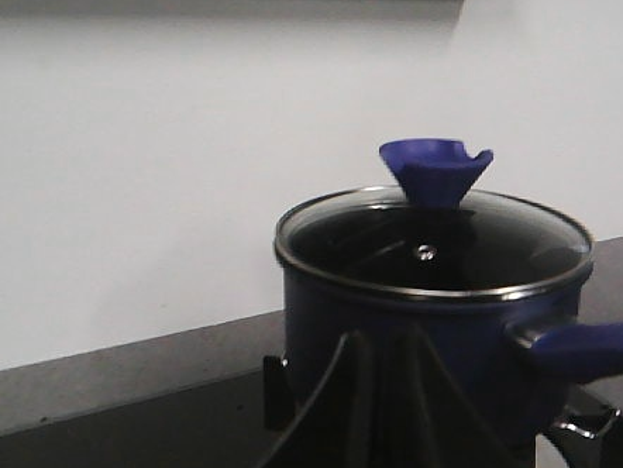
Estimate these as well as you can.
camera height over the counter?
279 mm

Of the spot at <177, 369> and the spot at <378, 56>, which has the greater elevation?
The spot at <378, 56>

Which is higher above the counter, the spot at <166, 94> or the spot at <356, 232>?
The spot at <166, 94>

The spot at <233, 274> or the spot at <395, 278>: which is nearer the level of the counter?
The spot at <233, 274>

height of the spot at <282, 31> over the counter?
242 mm

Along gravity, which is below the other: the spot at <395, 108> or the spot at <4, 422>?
The spot at <4, 422>

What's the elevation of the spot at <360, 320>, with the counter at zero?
135 mm

